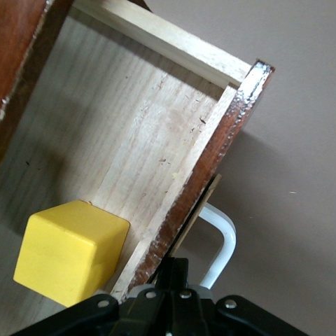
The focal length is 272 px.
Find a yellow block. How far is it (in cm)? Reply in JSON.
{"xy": [70, 252], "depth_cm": 14.7}
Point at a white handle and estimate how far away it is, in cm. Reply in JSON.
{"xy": [228, 239], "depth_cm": 21.6}
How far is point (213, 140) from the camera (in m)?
0.13
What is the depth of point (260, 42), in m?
0.30
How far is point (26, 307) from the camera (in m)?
0.21
